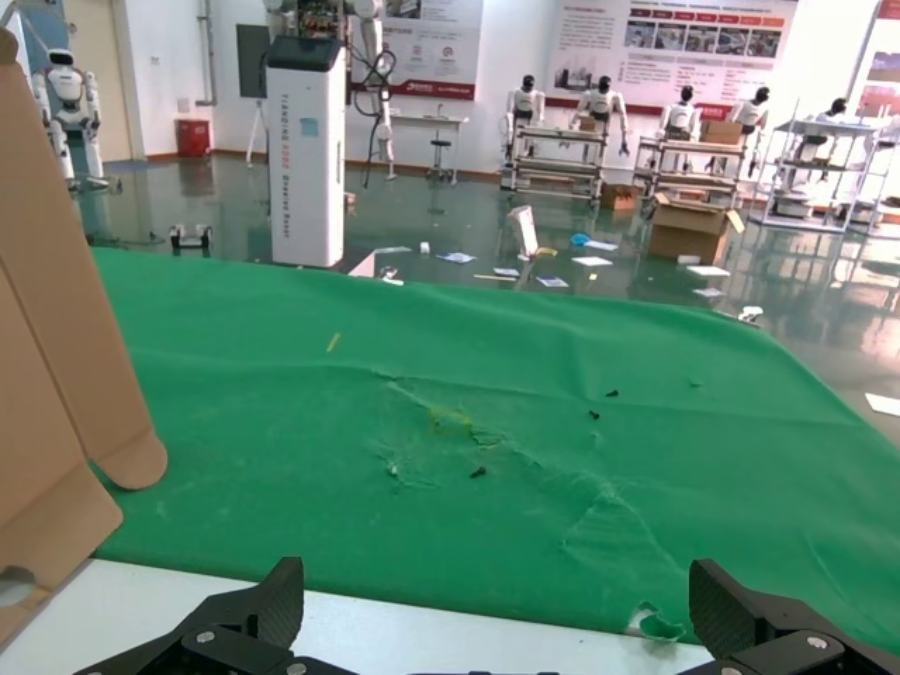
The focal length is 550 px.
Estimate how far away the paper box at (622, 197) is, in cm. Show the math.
True size ≈ 43.3 cm
Edges: (600, 196), (640, 199)
Size in pixels = √((640 − 600)² + (199 − 196)²) = 40 px
Depth = focal length × true size ÷ size in pixels = 550 × 43.3 ÷ 40 = 595.4 cm
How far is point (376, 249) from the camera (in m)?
3.897
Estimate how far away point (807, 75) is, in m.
5.133
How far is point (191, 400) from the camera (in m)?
0.481
